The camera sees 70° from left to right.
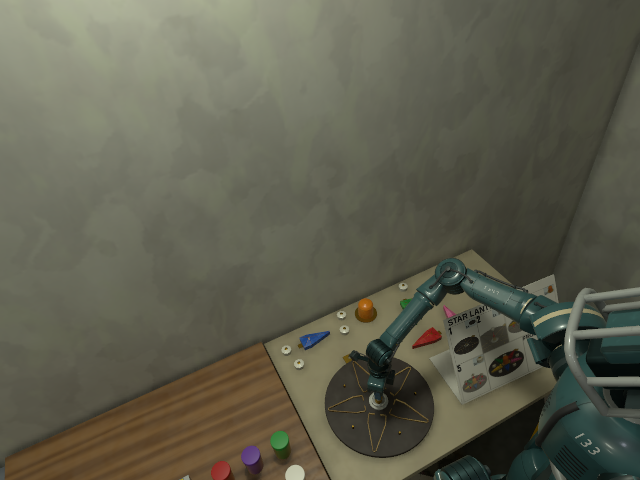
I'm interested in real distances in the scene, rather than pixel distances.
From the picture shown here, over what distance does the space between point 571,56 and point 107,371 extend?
1.863 metres

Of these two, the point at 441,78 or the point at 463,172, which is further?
the point at 463,172

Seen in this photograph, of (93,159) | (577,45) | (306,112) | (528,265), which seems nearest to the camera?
(93,159)

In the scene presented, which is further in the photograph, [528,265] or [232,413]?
[528,265]

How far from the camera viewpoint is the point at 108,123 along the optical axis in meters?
1.014

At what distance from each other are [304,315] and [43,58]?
3.821ft

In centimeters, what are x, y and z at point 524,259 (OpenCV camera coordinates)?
(102.0, 9.7, 228.1)

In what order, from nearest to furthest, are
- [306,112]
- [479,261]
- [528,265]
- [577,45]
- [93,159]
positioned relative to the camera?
[93,159]
[306,112]
[577,45]
[479,261]
[528,265]

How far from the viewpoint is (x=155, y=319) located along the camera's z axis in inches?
55.51

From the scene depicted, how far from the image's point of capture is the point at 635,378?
0.709m

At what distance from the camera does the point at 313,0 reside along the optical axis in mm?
1062

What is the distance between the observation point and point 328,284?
66.69 inches

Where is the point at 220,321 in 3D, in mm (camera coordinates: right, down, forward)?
(-337, 276, 1547)

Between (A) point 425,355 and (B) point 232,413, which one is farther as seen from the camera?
(A) point 425,355

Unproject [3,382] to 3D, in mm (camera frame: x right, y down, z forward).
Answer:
(-893, 402, 1290)

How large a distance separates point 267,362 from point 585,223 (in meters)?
1.663

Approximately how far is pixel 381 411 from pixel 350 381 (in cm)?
14.5

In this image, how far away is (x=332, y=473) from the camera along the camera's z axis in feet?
4.412

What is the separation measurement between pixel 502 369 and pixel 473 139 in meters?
0.780

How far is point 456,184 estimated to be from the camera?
1.693 meters

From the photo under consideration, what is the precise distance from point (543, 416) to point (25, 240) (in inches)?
48.88

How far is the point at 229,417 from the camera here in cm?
148.0

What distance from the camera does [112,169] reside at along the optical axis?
1078 mm
